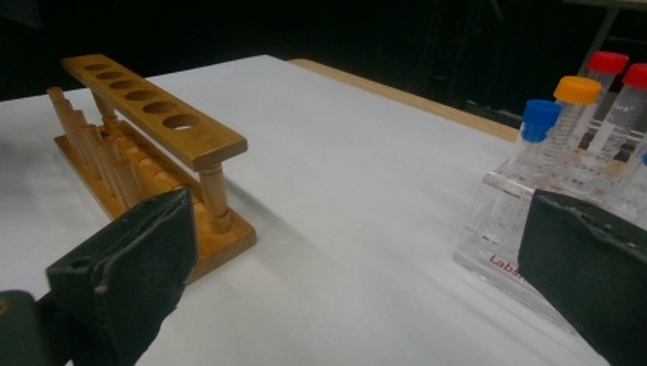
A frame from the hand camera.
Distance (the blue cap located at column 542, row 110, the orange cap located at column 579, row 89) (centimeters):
4.8
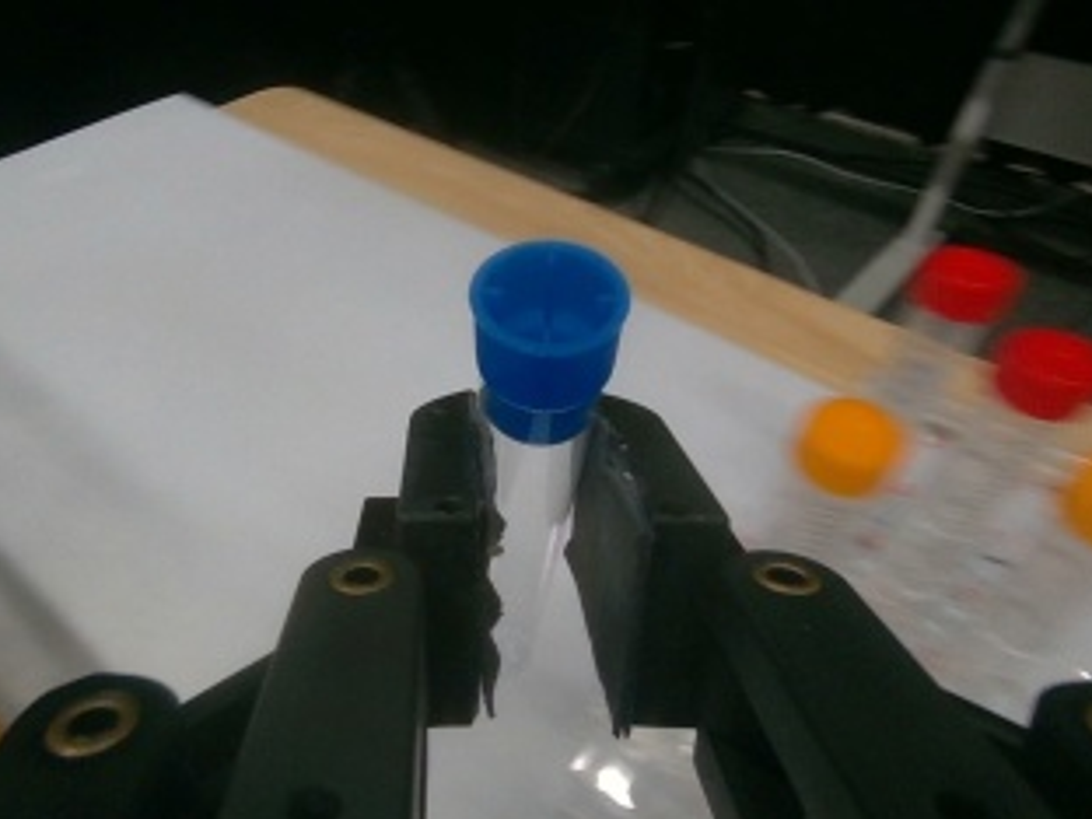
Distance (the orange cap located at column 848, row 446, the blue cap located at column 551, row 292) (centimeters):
11.7
